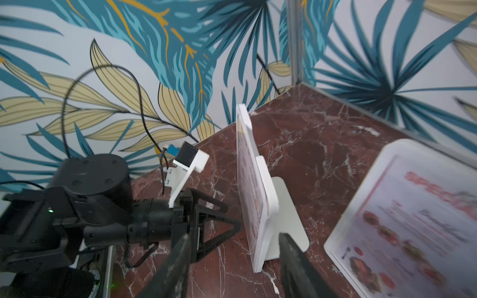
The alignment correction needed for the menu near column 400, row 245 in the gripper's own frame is 17 cm to the right and 7 cm down.
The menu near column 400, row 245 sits 19 cm from the gripper's fingertips.
